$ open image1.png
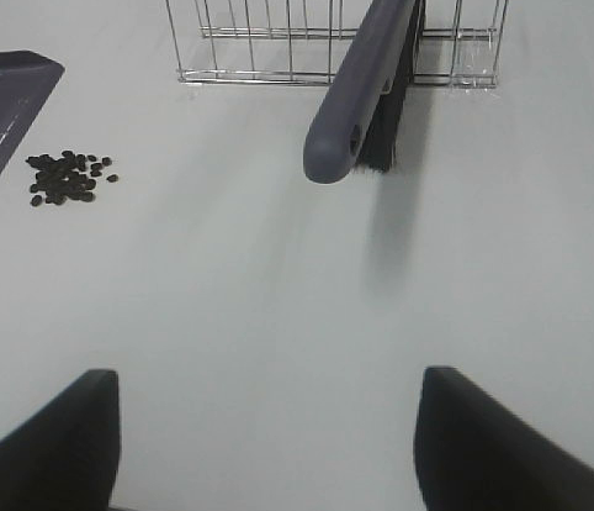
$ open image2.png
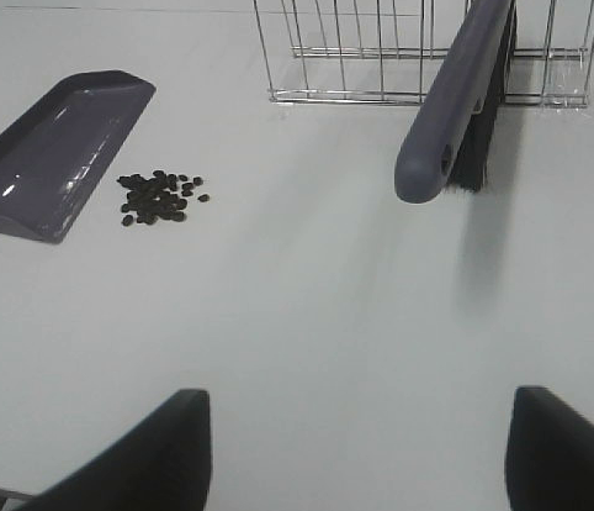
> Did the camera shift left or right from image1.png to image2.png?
left
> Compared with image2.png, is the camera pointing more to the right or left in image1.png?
right
